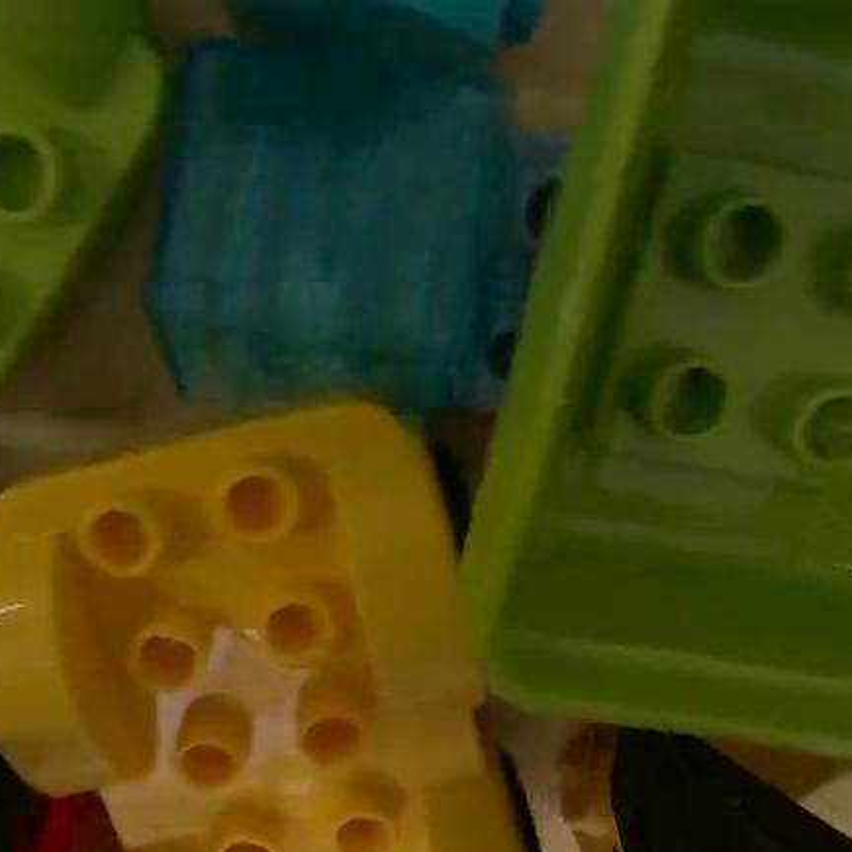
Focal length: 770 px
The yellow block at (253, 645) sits 1in from the gripper's fingertips.
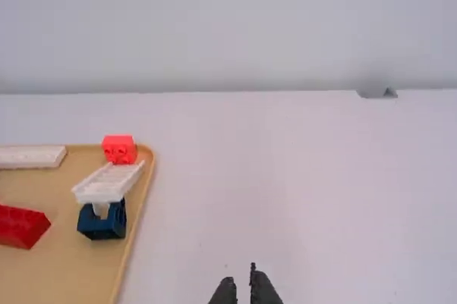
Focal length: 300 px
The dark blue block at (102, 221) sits 8in from the gripper's fingertips.
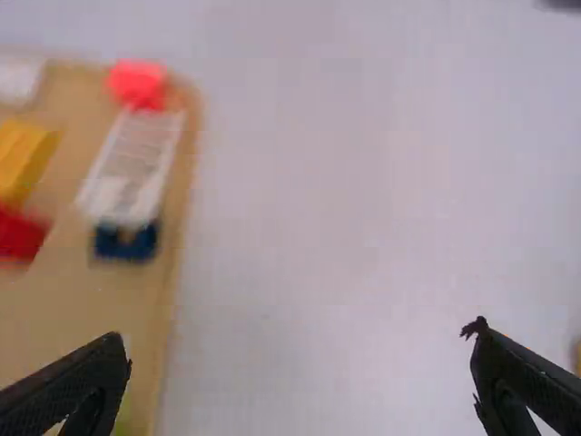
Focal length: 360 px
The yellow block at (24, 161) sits 9in from the gripper's fingertips.
